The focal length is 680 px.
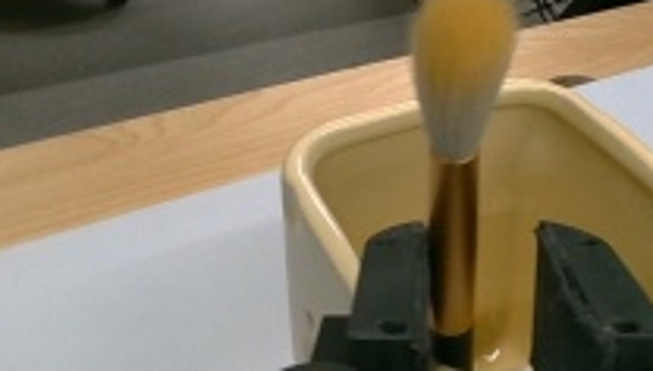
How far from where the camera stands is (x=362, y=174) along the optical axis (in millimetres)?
168

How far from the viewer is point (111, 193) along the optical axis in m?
0.342

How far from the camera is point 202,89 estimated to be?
1.505 meters

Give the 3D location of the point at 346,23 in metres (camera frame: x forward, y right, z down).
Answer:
(1.718, 0.057, -0.394)

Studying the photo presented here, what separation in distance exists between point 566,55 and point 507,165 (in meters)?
0.288

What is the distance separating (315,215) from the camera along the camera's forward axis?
139 mm

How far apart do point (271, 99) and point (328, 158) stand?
0.250 meters

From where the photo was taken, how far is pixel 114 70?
5.125 ft

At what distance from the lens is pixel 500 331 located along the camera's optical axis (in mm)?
225

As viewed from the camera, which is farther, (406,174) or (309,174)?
(406,174)

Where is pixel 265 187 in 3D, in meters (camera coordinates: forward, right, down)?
(0.313, -0.026, 0.001)

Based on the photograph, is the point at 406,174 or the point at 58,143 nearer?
the point at 406,174

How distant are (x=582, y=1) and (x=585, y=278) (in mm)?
1437

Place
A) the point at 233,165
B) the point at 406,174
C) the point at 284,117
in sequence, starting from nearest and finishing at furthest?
the point at 406,174, the point at 233,165, the point at 284,117

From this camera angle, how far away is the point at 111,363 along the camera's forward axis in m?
0.244

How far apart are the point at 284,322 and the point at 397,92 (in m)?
0.193

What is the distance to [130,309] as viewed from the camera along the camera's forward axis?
0.261 meters

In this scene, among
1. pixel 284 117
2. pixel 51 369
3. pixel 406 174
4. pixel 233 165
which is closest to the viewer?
pixel 406 174

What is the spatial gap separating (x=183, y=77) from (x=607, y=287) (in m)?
1.516

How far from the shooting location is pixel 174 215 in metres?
0.300

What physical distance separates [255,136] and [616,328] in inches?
12.39

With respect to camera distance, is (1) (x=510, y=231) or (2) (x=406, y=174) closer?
(2) (x=406, y=174)

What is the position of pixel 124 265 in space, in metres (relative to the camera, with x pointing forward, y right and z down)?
(0.279, -0.079, 0.032)
